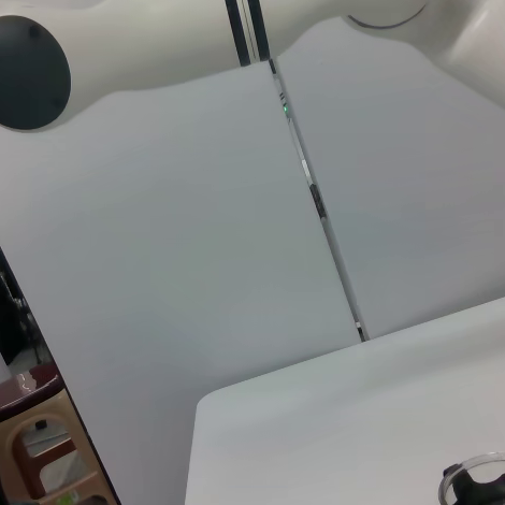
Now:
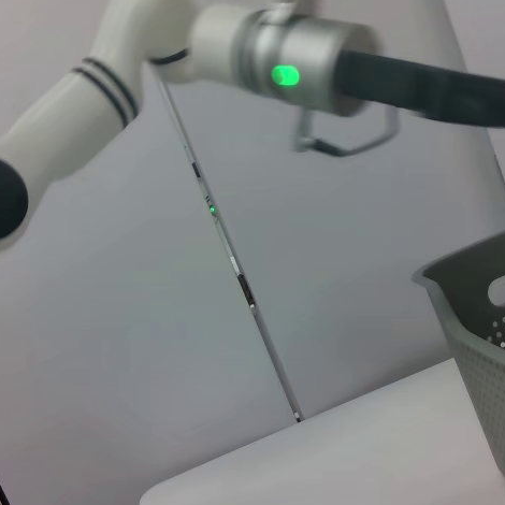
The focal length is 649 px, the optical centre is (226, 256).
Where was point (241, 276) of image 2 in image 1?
[313, 186]
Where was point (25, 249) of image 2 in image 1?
[88, 145]
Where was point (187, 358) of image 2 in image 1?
[251, 268]
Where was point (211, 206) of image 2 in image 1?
[284, 105]
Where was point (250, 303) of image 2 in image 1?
[321, 215]
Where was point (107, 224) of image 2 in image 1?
[174, 121]
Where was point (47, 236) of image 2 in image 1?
[111, 133]
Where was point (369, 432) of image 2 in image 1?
[440, 358]
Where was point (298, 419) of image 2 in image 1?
[363, 338]
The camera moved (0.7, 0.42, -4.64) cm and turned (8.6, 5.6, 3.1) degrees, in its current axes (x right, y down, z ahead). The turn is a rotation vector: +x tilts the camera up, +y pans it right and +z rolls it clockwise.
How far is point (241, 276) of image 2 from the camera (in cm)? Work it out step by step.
In image 1: (313, 186)
Lens distortion: small
With the camera's turn undone = (313, 186) rotated by (-8.6, -5.6, -3.1) degrees = (247, 281)
Parallax in x = 247 − 241 = 6 px, too small to triangulate
Estimated depth ≈ 83.2 cm
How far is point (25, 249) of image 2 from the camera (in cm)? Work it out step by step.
In image 1: (88, 145)
Lens distortion: small
With the camera's turn undone = (88, 145) rotated by (-8.6, -5.6, -3.1) degrees = (19, 251)
Parallax in x = 19 − 25 = -6 px, too small to triangulate
Estimated depth ≈ 81.1 cm
